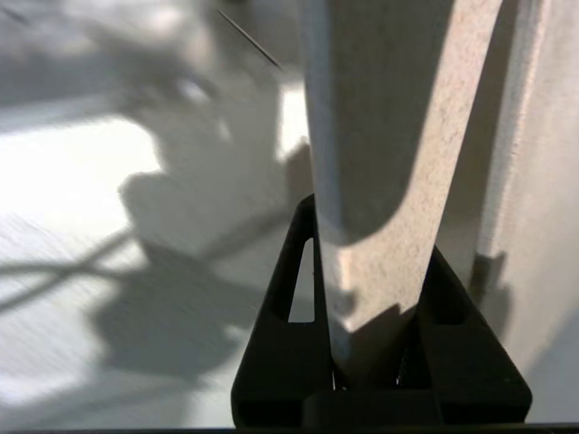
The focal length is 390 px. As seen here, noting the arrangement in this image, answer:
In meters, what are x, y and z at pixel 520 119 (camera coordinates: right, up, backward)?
(0.133, 0.056, -0.215)

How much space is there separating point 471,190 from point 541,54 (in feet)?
0.270

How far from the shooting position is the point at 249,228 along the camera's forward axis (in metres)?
0.225

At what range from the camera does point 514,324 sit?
11.18 inches

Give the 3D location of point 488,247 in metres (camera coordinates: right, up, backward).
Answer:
(0.142, -0.022, -0.268)

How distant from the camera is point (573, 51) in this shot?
196 mm

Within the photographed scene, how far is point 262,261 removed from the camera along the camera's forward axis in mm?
238

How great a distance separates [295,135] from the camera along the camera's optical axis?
20.4cm

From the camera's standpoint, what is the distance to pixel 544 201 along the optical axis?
25.3cm

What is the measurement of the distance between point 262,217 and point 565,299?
25.1cm

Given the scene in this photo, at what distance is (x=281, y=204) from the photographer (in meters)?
0.223

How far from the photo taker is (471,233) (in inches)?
10.13

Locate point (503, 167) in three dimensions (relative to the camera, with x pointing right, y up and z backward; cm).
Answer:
(13.2, 3.0, -23.2)

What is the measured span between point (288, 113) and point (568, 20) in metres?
0.150

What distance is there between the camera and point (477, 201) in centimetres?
24.3
